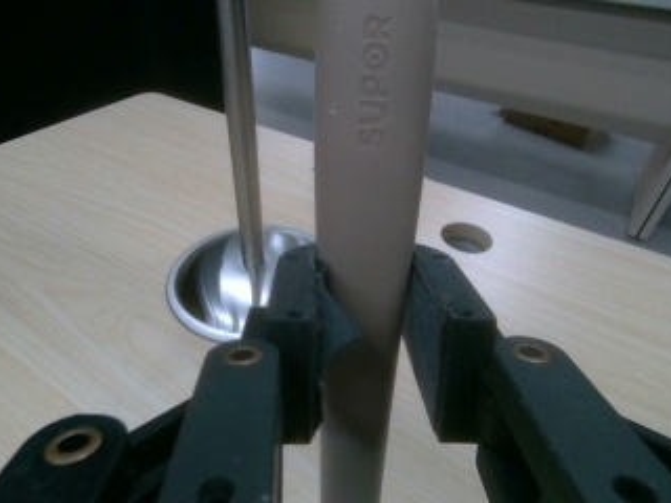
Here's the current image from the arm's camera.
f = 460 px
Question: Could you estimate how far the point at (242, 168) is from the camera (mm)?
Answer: The point at (242, 168) sits about 340 millimetres away.

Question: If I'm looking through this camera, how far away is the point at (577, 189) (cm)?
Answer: Roughly 197.4 centimetres from the viewpoint.

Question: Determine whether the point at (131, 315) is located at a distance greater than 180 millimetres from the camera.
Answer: yes

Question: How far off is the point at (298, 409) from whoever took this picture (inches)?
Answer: 3.1 inches.

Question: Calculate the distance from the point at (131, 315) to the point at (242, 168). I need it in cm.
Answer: Looks like 14.6 centimetres.

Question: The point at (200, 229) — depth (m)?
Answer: Its depth is about 0.443 metres.

